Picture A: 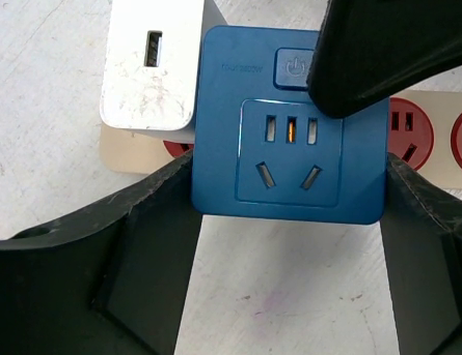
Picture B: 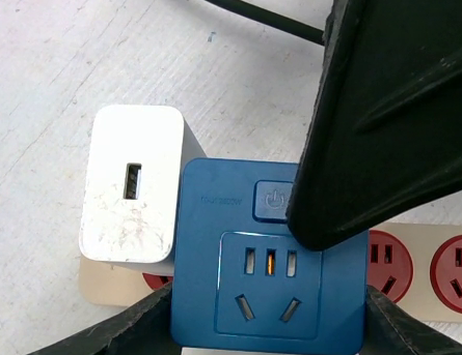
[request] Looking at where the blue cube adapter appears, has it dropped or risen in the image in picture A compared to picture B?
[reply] Risen.
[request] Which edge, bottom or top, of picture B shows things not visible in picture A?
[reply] Top.
